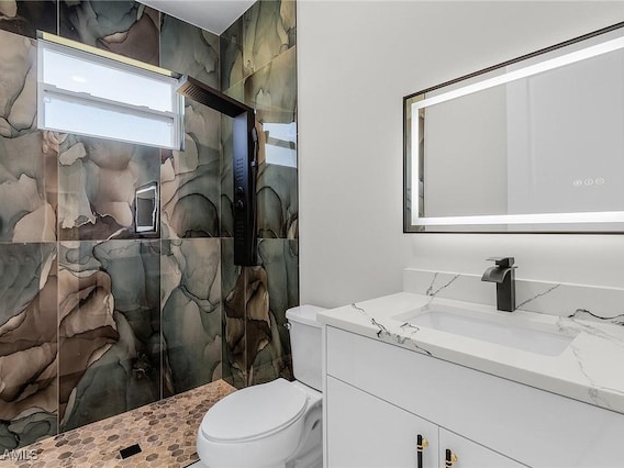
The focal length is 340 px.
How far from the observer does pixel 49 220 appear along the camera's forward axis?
1872 mm

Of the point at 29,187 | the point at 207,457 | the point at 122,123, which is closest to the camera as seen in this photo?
the point at 207,457

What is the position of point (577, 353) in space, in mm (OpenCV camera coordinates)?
(575, 258, 727)

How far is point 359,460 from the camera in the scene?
979mm

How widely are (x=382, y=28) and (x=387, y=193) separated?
739 mm

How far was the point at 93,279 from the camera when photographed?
2.02 meters

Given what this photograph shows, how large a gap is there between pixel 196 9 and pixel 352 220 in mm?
1854

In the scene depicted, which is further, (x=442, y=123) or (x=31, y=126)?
(x=31, y=126)

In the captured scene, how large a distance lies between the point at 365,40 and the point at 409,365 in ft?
4.71

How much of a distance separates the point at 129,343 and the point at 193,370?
51 centimetres

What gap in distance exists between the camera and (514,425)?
66 centimetres

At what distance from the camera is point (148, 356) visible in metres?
2.23

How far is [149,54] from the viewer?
7.39ft

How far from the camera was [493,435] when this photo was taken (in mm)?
694

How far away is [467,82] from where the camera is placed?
4.04ft

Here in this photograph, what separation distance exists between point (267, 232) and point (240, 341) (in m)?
0.82

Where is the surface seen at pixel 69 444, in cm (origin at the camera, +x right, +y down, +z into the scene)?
(-131, 114, 184)

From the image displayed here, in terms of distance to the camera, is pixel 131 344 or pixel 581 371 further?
pixel 131 344

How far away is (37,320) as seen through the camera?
1848 mm

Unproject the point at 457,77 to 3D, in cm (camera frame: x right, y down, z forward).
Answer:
(55, -59, 126)

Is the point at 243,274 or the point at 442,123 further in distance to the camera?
the point at 243,274

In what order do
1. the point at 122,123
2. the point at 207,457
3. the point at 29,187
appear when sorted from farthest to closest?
the point at 122,123
the point at 29,187
the point at 207,457

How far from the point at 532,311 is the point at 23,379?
242 centimetres
